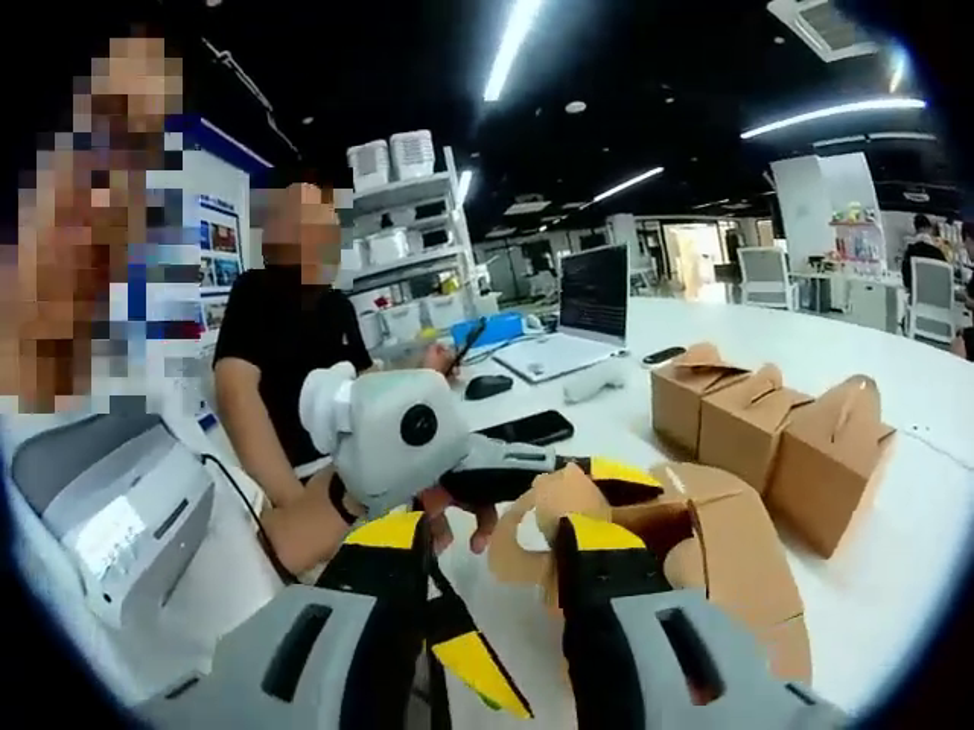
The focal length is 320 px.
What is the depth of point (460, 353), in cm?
72.9
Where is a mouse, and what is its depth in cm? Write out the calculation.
Position in the image: (484, 387)
Edges: (465, 389), (512, 384)
Size in the image = sqrt((512 - 465)^2 + (389 - 384)^2) = 47 px
Real size ≈ 9.6 cm
Depth = focal length * real size / size in the image = 320 * 9.6 / 47 = 65.4 cm
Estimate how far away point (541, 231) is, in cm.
561.2
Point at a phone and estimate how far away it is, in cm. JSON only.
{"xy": [539, 429], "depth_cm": 43.9}
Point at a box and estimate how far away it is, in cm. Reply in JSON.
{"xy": [746, 417], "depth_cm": 20.9}
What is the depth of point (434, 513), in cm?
19.7
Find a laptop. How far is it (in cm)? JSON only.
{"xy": [589, 335], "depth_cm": 83.3}
